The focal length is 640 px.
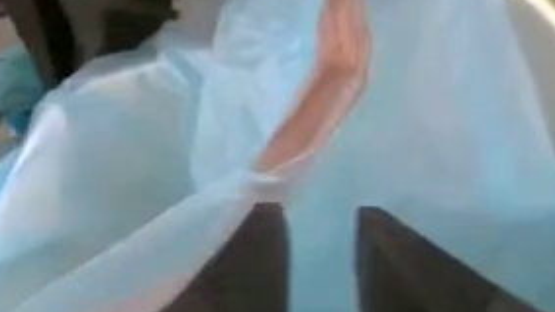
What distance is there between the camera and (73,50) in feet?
0.97

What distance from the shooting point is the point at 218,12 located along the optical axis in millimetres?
269

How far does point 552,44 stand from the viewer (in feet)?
0.73

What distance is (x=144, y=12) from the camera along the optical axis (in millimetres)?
278

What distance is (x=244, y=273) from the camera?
0.258 feet

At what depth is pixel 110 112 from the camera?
0.28 meters

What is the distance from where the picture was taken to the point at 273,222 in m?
0.10

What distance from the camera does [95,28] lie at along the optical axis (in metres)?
0.28

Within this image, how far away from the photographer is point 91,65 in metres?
0.29
